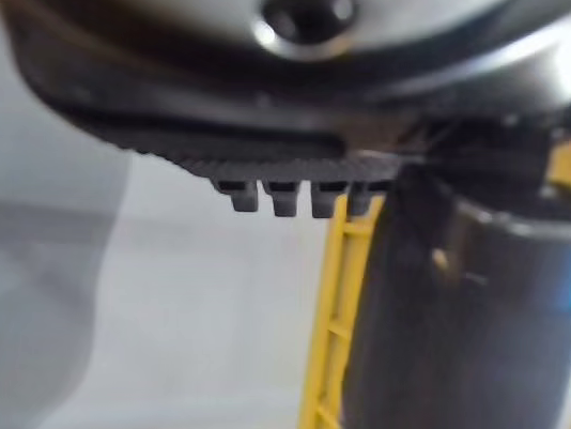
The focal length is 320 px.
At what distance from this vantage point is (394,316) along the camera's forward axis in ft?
0.17

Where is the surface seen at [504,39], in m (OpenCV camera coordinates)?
(0.028, -0.022, 0.042)

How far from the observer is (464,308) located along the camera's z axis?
4.4cm

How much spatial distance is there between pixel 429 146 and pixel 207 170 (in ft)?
0.13

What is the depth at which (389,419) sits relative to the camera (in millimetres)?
52

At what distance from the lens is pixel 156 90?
0.05 metres

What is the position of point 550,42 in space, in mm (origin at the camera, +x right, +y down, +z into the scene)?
(35, -22, 42)

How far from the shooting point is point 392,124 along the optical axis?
0.05 metres

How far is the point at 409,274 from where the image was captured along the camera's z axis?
5.0 cm

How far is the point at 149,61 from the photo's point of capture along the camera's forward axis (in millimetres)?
47

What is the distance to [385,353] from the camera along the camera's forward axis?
0.05m

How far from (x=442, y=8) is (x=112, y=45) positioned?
1.71 inches

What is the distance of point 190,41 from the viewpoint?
0.150 ft

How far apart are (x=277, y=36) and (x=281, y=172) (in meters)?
0.02

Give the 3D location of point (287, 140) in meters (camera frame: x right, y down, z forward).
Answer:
(0.000, -0.011, 0.052)

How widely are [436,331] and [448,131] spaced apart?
30mm

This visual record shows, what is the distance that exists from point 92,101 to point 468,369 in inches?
2.67

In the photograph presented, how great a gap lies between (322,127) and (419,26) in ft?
0.06
